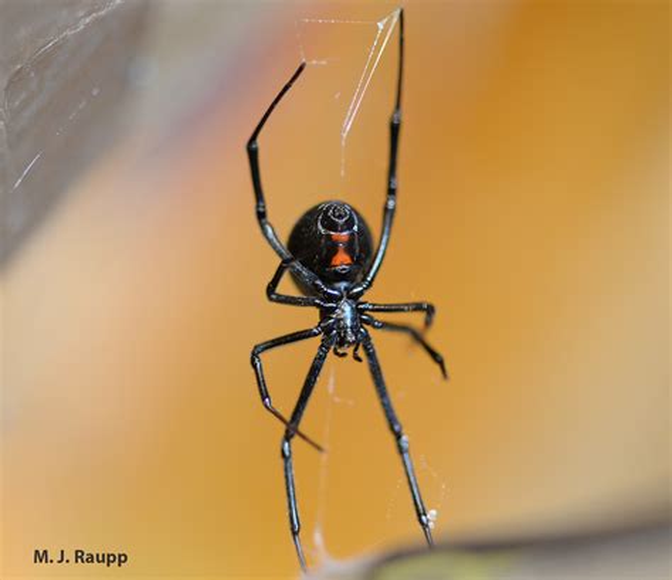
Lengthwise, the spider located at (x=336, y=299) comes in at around 3.8 cm.
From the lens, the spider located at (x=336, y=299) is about 8.5 cm away.
